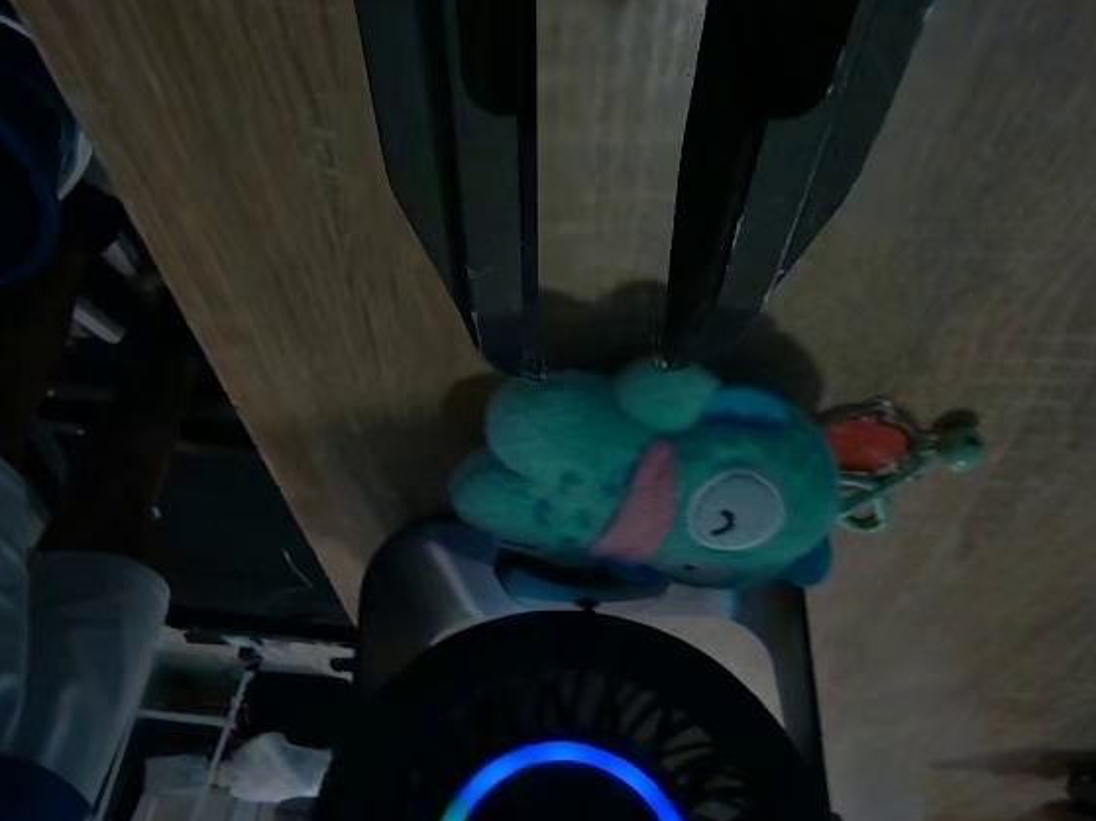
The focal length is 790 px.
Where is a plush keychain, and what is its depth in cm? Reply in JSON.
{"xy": [700, 482], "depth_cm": 19.1}
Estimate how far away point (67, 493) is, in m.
0.962
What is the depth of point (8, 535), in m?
0.766
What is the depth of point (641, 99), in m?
0.141
